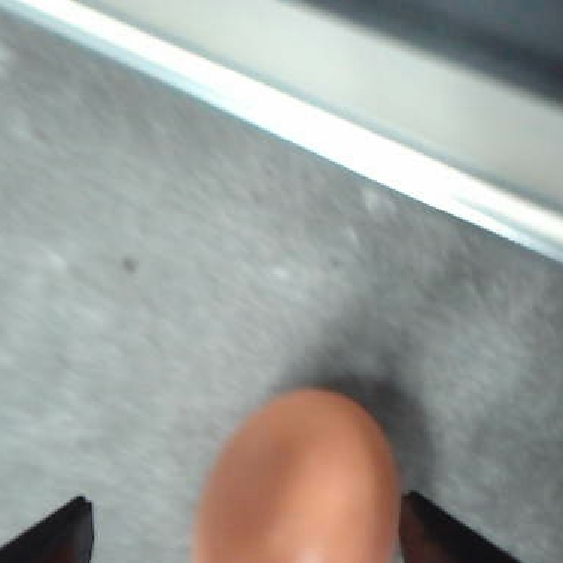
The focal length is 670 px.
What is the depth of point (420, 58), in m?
0.116
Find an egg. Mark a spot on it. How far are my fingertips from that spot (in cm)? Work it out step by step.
Where the fingertips would meet: at (250, 516), depth ≈ 12.3 cm
Egg: at (298, 507), depth ≈ 13.3 cm
Forward = object depth - fingertip depth = 13.3 - 12.3 = 1.0 cm
Right of the fingertips ≈ 0.9 cm
Down from the fingertips ≈ 0.0 cm
Distance = √(forward² + right² + down²) = √(1.0² + 0.9² + 0.0²) = 1.3 cm
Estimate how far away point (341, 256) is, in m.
0.175
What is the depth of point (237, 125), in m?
0.186
